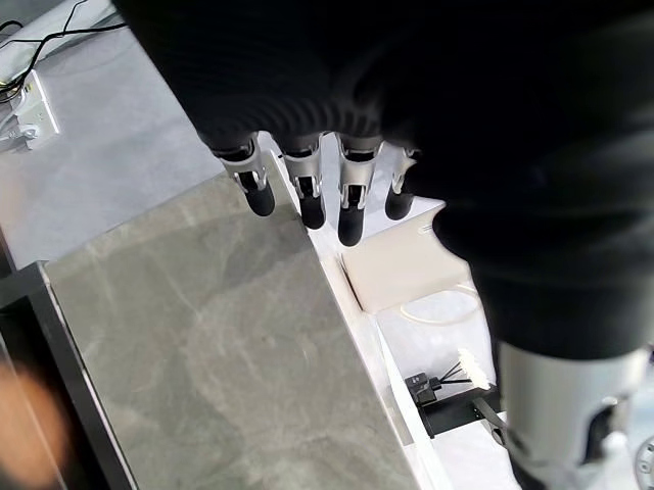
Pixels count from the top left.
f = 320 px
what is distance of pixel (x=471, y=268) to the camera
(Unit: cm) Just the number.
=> 6.5
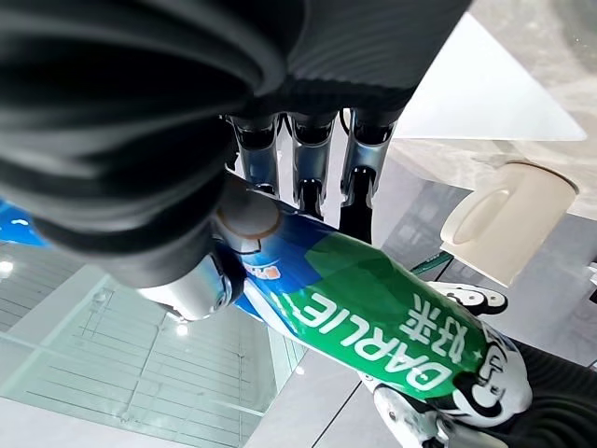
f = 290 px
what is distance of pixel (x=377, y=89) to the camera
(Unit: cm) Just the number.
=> 7.2
